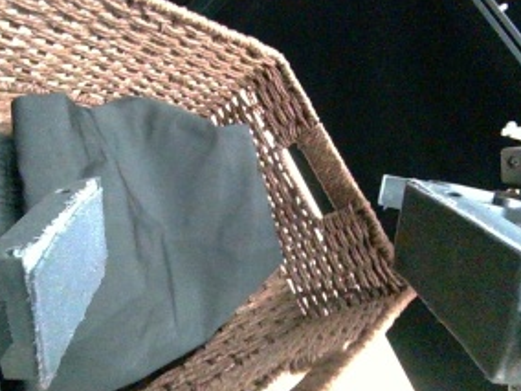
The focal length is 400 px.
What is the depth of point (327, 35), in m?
1.393
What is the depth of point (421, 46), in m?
1.211
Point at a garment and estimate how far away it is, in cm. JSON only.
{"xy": [191, 232], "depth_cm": 31.0}
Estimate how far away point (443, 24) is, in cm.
116.8
